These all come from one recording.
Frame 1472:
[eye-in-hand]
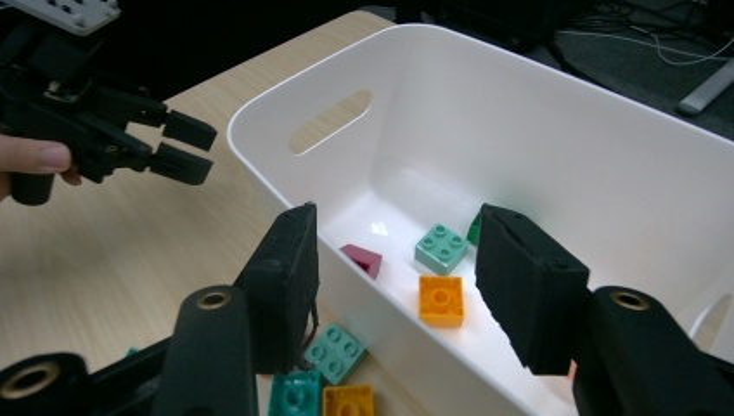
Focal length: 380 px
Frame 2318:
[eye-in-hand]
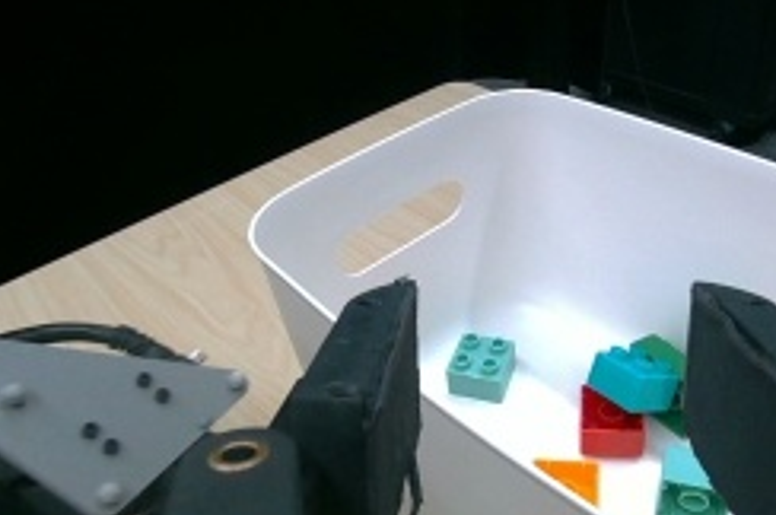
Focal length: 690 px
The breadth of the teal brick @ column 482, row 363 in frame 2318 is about 35 mm.
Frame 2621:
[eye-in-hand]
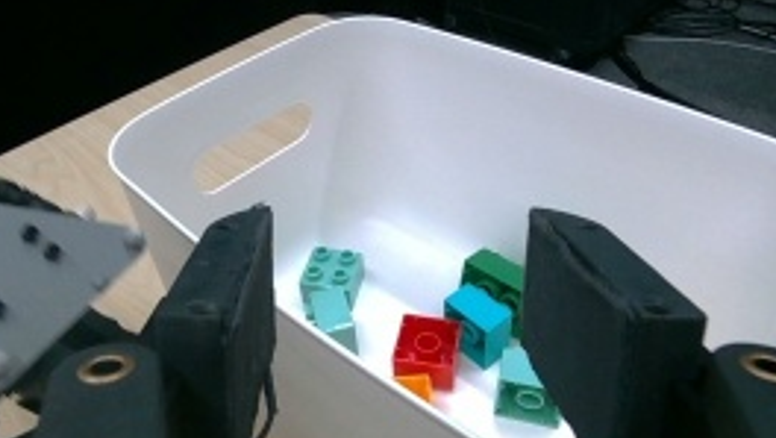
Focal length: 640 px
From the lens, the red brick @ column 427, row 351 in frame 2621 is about 330 mm away.
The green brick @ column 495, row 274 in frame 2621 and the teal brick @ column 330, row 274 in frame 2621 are 96 mm apart.
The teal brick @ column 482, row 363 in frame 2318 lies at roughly 380 mm from the camera.
